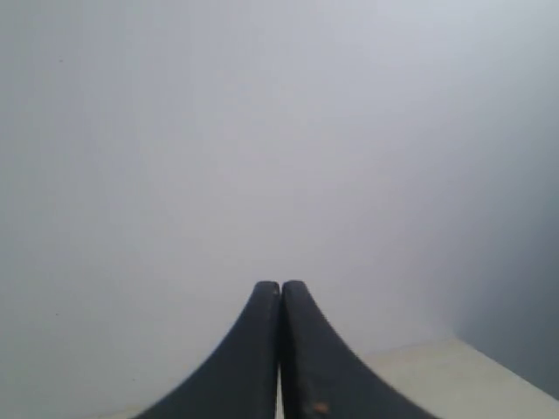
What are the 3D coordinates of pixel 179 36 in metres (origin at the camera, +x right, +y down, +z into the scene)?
(-0.129, -0.205, 0.566)

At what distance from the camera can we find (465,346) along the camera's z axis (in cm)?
71.0

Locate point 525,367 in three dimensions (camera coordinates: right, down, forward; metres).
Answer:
(0.432, 0.305, 0.759)

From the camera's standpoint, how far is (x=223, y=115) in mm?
597

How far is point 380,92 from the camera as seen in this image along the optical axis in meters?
0.63

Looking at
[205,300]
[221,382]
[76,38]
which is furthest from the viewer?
[205,300]

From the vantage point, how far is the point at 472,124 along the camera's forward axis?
2.190ft

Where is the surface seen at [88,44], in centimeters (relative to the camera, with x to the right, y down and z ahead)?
(-24.1, -18.9, 55.2)

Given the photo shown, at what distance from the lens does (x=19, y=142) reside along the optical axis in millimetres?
562

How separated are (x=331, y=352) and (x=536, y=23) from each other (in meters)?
0.74

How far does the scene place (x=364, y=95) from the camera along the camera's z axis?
62.7 centimetres

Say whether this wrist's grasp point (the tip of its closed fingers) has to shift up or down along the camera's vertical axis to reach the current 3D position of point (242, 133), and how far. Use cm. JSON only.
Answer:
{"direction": "up", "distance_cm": 11.5}

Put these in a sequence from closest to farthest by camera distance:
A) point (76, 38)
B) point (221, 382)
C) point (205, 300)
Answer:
point (221, 382) → point (76, 38) → point (205, 300)

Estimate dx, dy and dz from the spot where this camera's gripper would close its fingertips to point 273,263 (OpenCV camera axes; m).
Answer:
(-0.006, 0.075, 0.534)

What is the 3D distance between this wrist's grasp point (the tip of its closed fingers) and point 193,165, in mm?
503

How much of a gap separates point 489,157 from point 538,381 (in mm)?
418

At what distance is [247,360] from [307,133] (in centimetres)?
55.9

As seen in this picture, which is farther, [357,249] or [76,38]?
[357,249]

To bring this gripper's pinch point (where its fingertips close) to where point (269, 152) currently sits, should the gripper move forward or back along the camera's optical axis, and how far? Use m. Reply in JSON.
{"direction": "forward", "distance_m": 0.499}

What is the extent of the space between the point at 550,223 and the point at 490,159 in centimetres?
16.4

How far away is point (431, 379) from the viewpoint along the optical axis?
2.057ft

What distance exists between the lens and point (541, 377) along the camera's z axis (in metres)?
0.77

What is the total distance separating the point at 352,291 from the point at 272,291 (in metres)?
0.60

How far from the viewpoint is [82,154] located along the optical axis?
22.72 inches

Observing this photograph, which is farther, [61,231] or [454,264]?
[454,264]

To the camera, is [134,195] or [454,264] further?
[454,264]

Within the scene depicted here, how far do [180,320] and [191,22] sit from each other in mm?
423
